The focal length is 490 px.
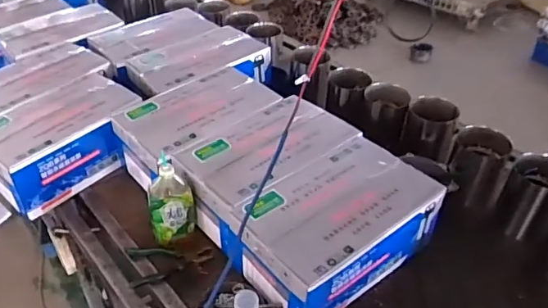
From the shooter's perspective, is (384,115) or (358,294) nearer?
(358,294)

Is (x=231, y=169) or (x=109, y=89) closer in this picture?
(x=231, y=169)

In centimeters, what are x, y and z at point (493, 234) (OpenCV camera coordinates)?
(50.6, 19.0, 120.3)

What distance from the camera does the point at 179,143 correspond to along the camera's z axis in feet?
3.832

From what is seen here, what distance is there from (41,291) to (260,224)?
1.456 m

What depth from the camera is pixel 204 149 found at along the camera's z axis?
1155mm

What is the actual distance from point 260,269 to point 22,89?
893 millimetres

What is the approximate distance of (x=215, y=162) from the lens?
1112 millimetres

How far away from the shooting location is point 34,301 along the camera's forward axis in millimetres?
1936

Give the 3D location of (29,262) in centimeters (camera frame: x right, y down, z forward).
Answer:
(-111.5, 49.3, 209.0)

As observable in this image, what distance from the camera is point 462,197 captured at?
1.284 metres

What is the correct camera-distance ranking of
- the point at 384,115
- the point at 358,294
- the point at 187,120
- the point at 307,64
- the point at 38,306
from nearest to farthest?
1. the point at 358,294
2. the point at 187,120
3. the point at 384,115
4. the point at 307,64
5. the point at 38,306

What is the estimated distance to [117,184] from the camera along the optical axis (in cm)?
133.6

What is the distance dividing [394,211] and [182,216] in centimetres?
45.5

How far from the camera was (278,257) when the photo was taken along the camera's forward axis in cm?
91.3

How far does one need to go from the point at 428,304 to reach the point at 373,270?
135 mm

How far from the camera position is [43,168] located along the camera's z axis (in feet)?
3.761

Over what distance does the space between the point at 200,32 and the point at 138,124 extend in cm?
59.8

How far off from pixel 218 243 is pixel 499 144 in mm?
730

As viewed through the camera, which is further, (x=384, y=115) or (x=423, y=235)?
(x=384, y=115)

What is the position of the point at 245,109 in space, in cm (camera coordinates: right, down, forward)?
(-7.9, -11.7, 129.2)

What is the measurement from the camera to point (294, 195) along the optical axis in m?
1.041

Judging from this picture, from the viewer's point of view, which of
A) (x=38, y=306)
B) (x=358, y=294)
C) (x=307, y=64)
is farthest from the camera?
(x=38, y=306)
